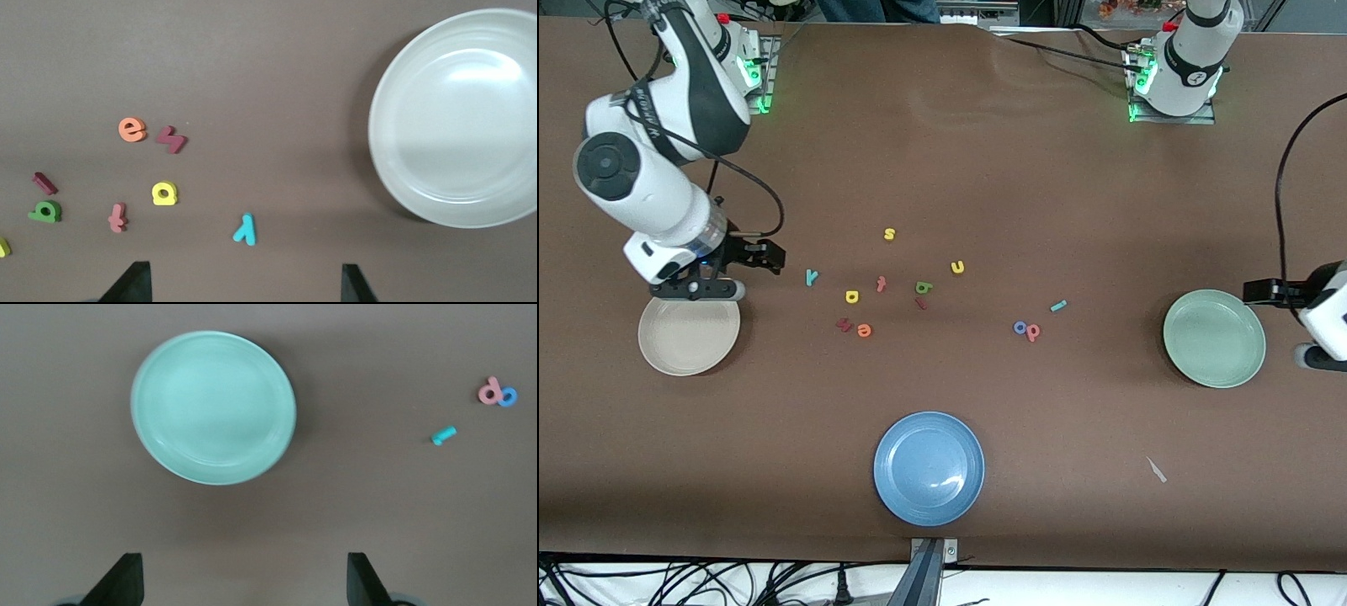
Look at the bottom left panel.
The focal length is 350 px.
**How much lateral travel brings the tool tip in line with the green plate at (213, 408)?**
left by 2.3in

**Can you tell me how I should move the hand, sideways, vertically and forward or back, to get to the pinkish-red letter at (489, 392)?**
right by 11.5in, then up by 3.3in, then forward by 11.1in

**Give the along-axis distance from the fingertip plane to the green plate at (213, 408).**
approximately 11.1in

